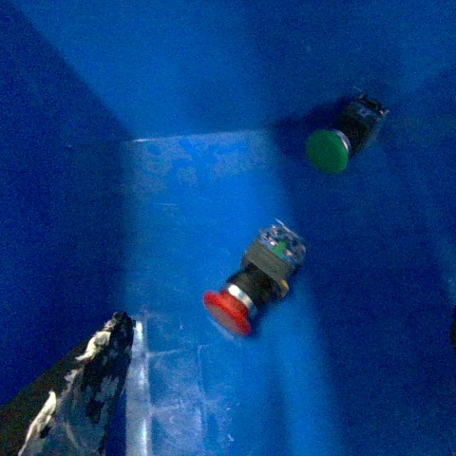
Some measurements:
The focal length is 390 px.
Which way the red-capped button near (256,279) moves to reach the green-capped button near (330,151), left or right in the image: right.
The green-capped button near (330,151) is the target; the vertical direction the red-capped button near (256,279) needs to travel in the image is up.
